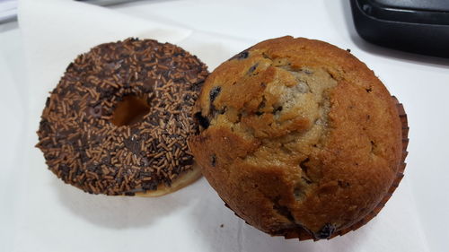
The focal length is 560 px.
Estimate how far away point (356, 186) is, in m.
0.22
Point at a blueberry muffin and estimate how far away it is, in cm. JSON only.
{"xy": [299, 137], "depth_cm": 21.8}
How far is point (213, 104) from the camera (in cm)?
23.9
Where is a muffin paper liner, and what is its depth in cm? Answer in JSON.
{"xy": [381, 204], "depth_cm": 24.6}
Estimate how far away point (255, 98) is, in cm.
22.2
